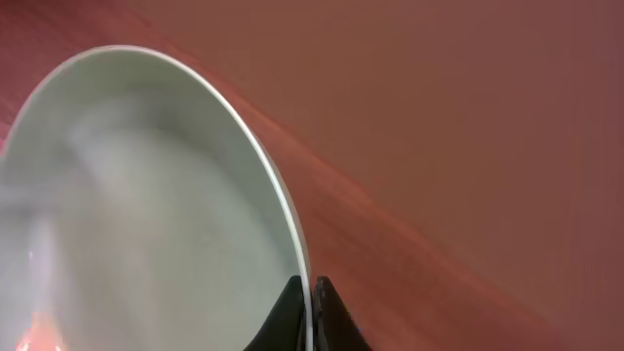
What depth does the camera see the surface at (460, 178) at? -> around 38.2 cm
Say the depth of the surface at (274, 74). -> around 44.6 cm
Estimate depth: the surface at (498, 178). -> around 35.9 cm
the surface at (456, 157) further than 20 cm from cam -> yep
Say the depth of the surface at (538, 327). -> around 42.8 cm
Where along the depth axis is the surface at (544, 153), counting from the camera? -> around 32.3 cm
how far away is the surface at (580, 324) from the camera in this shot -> around 39.5 cm
